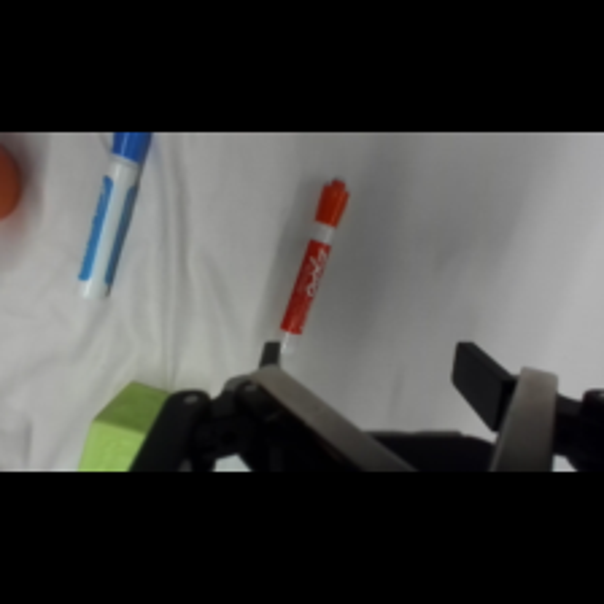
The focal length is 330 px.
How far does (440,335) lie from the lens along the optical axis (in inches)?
9.44

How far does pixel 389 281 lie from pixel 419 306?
1.13 inches

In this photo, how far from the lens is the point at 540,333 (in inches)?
9.61

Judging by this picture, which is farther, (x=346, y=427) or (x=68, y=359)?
(x=68, y=359)

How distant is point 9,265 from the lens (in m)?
0.214

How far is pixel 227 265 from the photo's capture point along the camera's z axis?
0.728ft

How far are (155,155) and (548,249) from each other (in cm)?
27.6

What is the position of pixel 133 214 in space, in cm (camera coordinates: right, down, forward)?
(-11.1, -6.0, 21.3)

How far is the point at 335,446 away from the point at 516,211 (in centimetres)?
22.9

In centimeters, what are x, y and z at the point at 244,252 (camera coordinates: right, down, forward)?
(-4.0, -3.7, 22.1)

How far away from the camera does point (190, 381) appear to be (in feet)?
0.771

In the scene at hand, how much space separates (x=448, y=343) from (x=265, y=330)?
0.135 meters

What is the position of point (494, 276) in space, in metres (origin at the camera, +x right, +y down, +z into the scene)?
(0.138, -0.021, 0.234)

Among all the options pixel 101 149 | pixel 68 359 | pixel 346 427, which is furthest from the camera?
pixel 68 359

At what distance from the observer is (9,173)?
19.6 cm

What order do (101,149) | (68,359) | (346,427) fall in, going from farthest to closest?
(68,359) → (101,149) → (346,427)

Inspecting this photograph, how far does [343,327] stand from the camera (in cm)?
23.5

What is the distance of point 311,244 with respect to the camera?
0.210 m

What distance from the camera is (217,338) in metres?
0.231

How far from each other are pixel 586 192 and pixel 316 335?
21.3 centimetres

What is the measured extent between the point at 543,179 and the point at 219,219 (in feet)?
0.729

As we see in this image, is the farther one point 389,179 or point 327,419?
point 389,179
